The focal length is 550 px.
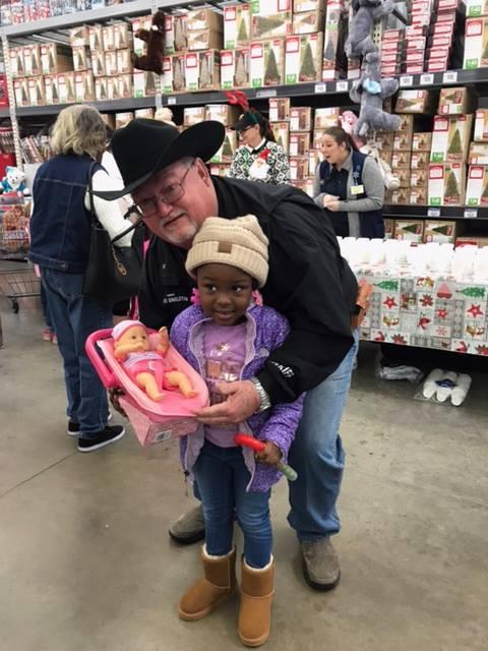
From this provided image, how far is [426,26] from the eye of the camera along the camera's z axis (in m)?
3.80

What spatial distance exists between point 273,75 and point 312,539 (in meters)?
3.68

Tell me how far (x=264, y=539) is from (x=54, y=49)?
5.54 metres

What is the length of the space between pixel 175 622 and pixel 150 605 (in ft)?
0.36

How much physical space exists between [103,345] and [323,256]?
0.62m

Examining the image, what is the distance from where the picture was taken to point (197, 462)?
152 centimetres

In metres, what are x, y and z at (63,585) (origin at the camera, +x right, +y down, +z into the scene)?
(-0.60, 0.87, 1.83)

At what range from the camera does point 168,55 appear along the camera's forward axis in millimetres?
4773

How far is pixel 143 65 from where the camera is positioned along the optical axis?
4715 millimetres

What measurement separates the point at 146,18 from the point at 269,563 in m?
4.69

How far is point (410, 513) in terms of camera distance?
84.9 inches

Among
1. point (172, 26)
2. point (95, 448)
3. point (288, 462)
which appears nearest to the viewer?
point (288, 462)

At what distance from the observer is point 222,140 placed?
1406 mm

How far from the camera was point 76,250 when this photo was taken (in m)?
2.41

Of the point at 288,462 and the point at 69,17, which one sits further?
the point at 69,17

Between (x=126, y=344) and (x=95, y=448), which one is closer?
(x=126, y=344)

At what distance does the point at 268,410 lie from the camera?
1.39 meters

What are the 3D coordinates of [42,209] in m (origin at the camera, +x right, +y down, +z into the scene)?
(-0.89, -0.51, 2.41)

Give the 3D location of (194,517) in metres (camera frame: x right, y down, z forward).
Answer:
(-0.19, 0.72, 2.06)

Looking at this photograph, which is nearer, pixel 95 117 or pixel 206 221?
pixel 206 221

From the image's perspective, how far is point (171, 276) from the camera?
154 cm

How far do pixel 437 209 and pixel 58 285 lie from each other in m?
2.83

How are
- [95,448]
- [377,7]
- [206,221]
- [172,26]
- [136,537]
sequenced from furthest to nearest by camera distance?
[172,26] → [377,7] → [95,448] → [136,537] → [206,221]
